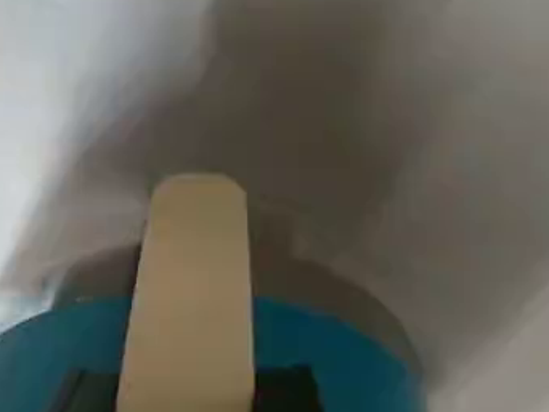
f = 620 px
Quick sanity check: the spot at pixel <167, 85> more than 50 centimetres out from the camera?
[A] No
[B] Yes
[A] No
I need to know if the spot at pixel <398, 199> is closer than 40 centimetres to the camera.
[A] Yes
[B] No
[A] Yes
Compare the depth of the spot at pixel <487, 254> and the spot at pixel <455, 396>; which is closer to the camera?
[A] the spot at pixel <455, 396>
[B] the spot at pixel <487, 254>
[B] the spot at pixel <487, 254>
which is deeper the spot at pixel <411, 28> or the spot at pixel <516, 335>
[A] the spot at pixel <516, 335>
[B] the spot at pixel <411, 28>
[A] the spot at pixel <516, 335>
